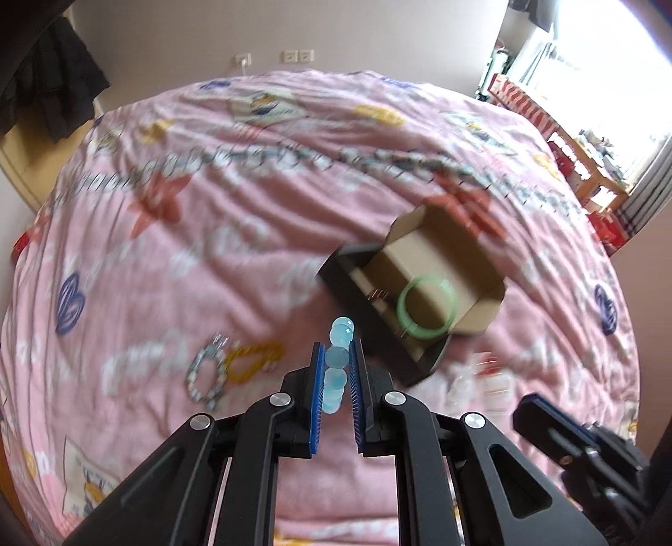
Prompt: Seen from the camera, which is farther off, the open cardboard box at (475, 273) or pixel (366, 305)?
Response: open cardboard box at (475, 273)

Prompt: Determine whether pixel (298, 89) is positioned farther from the camera than pixel (128, 285).
Response: Yes

Prompt: How far apart are the bedspread at (210, 235) and pixel (135, 420) in real space, point to point? Use centimeters. Number only.
Response: 28.4

Prompt: Tell me the distance from the viewpoint to the bedspread at (210, 235). Use centimeters. Number only.
Response: 34.0

Prompt: Can you estimate how far the open cardboard box at (475, 273) is from pixel (179, 295)? Use centimeters. Number only.
Response: 40.3

Prompt: Tell me the distance between pixel (366, 305) and pixel (128, 285). Use centimeters. Number only.
Response: 34.0

Prompt: How far is pixel (135, 420) from me, looking through this camera? Use centimeters. Number only.
Response: 22.8

